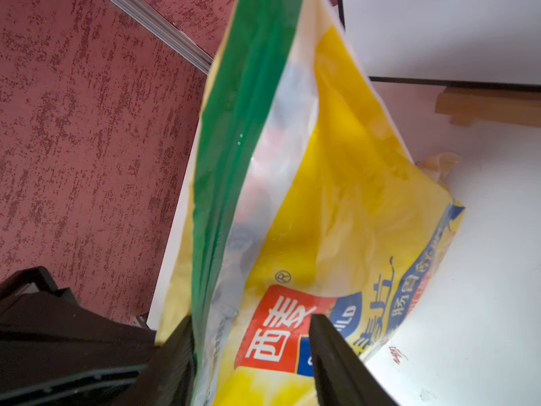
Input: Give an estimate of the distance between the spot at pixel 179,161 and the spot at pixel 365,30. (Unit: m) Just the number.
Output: 0.555
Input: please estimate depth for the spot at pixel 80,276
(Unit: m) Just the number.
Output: 0.504
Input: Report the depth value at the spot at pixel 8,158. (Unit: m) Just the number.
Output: 0.387
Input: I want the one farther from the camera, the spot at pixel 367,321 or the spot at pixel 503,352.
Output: spot at pixel 503,352
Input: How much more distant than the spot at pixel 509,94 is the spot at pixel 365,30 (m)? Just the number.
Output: 0.041
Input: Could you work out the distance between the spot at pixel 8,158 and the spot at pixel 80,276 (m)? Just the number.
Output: 0.272
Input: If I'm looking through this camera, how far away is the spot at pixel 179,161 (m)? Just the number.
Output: 0.656
